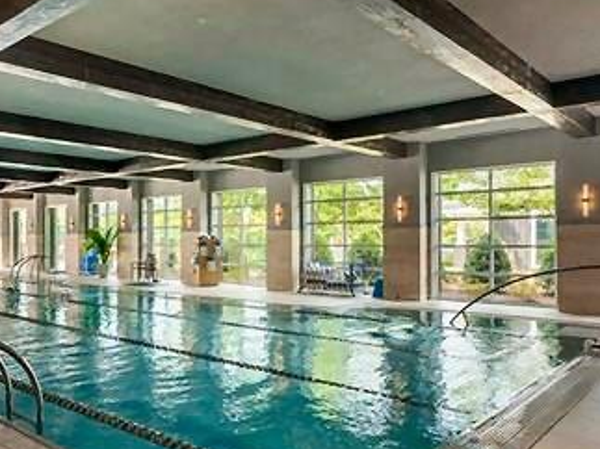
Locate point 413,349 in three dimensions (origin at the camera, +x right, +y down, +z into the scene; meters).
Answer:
(1.19, 1.40, 6.38)

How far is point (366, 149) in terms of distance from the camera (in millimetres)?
10041

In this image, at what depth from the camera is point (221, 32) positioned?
4837 mm

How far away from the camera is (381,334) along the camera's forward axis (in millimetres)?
7265

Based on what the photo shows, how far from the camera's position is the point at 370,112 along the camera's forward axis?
27.2 feet

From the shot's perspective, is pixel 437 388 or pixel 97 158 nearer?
pixel 437 388

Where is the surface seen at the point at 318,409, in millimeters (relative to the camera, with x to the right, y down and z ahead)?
(115, 1386, 4153)

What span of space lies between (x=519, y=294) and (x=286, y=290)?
457cm

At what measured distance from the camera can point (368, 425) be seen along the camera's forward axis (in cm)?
386

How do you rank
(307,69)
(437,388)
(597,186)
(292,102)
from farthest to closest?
(597,186)
(292,102)
(307,69)
(437,388)

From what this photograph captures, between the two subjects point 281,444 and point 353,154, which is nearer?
point 281,444

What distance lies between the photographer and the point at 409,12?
4.05 metres

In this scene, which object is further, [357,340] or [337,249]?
[337,249]

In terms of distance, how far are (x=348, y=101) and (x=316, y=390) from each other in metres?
4.24

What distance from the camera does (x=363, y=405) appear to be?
14.1 ft

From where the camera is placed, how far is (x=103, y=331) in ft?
23.3

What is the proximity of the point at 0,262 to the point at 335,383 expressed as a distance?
2032 cm

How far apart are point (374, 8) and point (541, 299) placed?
7961 mm

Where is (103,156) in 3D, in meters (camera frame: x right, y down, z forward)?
(-4.33, -1.49, 11.51)

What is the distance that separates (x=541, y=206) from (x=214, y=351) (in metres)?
6.81

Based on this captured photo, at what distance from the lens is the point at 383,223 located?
37.3 feet

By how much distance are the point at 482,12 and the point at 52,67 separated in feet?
12.2

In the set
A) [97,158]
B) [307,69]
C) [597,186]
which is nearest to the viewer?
[307,69]
